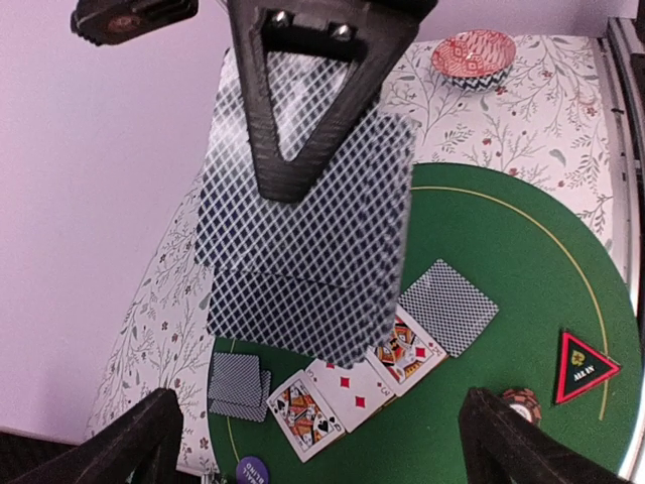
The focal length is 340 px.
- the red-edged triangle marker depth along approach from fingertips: 8.4 cm
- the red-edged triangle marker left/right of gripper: Right
